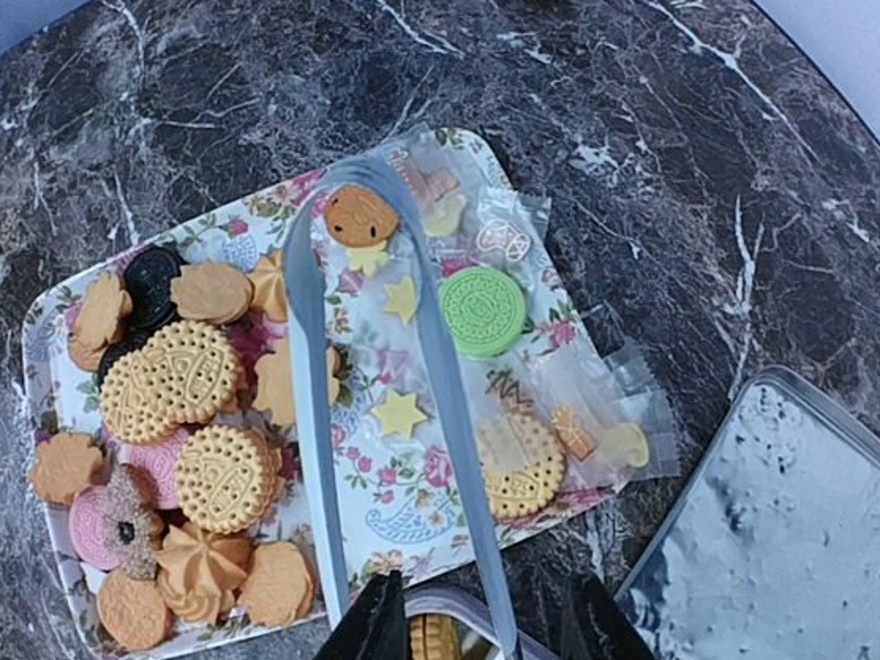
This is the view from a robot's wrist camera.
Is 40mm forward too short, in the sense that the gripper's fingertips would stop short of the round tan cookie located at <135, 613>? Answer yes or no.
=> Yes
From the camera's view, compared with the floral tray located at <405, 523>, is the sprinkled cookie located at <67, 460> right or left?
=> Left
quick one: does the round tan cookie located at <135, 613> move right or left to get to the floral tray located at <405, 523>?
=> Right
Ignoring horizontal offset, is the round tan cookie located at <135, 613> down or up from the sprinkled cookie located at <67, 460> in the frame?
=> Down
